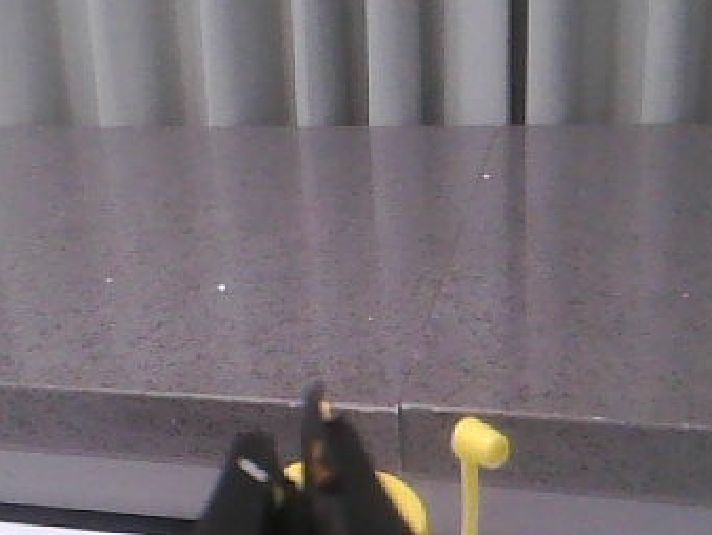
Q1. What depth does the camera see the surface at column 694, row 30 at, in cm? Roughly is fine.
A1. 106 centimetres.

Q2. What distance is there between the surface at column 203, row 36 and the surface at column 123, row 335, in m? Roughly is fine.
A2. 0.48 metres.

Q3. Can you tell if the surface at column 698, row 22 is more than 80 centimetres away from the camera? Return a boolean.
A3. True

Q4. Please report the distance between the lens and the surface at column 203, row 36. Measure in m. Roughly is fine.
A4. 1.03 metres.

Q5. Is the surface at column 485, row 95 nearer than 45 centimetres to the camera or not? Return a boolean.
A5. False

